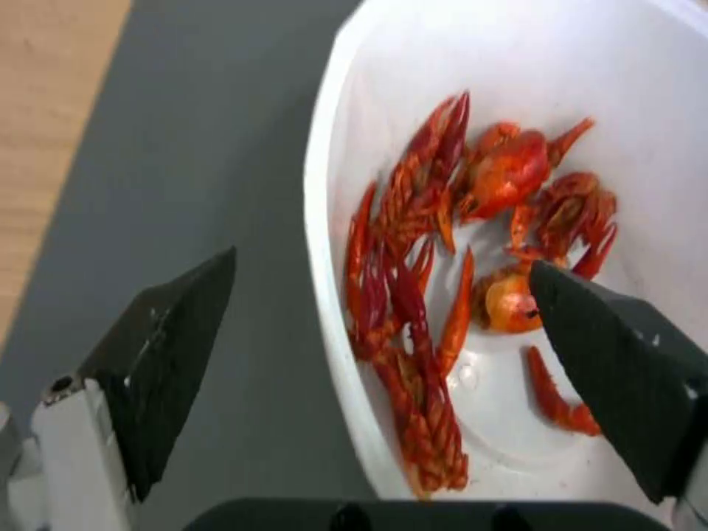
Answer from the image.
The real-world distance between the point at 675,141 and the point at 385,84 is approximately 15.2cm.
The point at 675,141 sits 18.4cm from the camera.
Relative to the camera, the point at 403,322 sits at a depth of 17.9cm.
From the look of it, the point at 684,60 is 17.5cm from the camera.
The z-distance from the camera to the point at 497,71 is 20.4cm.
The point at 403,322 lies at a distance from the point at 684,60 of about 16.9cm.
The point at 408,277 appears at a camera distance of 18.1cm.
